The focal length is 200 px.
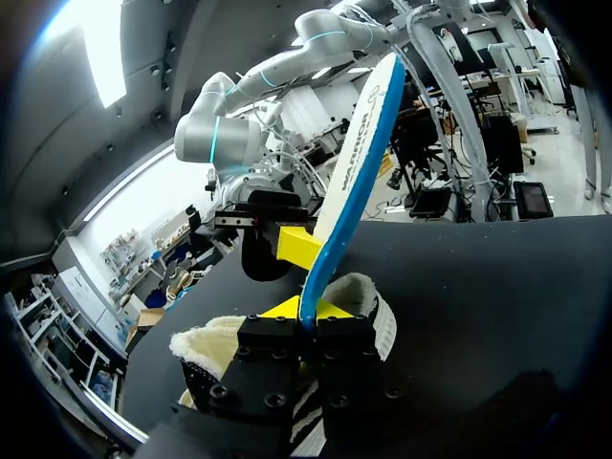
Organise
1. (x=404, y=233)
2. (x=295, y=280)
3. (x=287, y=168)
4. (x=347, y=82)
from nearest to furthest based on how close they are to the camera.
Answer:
(x=404, y=233)
(x=295, y=280)
(x=287, y=168)
(x=347, y=82)

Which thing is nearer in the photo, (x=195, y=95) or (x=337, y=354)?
(x=337, y=354)

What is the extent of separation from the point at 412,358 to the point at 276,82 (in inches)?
27.30

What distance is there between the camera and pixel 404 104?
1121 millimetres

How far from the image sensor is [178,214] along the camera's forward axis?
147.78 inches

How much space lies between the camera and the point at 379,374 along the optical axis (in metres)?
0.053

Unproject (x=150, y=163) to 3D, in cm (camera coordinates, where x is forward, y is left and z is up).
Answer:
(323.4, 338.2, 131.8)

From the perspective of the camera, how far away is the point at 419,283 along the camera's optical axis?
17.5 cm

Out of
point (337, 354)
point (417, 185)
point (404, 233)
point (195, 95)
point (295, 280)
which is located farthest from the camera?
point (195, 95)

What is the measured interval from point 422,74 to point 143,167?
4.787 meters

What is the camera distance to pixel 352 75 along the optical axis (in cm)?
530.6

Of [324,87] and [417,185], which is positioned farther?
[324,87]

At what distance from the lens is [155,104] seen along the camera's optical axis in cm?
254.7

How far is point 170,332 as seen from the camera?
1.162ft

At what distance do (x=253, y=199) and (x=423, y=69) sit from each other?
1.559 meters

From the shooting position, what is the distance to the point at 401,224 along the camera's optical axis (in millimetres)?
271

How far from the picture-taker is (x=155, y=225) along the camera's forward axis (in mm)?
3469

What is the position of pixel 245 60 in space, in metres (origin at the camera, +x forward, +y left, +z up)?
(3.187, 1.368, 3.576)

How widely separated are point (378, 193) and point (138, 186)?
461.8cm

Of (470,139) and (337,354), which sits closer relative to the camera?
(337,354)

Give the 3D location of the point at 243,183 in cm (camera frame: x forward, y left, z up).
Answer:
(28.2, 9.4, 6.0)

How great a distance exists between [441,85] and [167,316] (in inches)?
48.72

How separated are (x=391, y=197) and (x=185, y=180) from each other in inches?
160.25
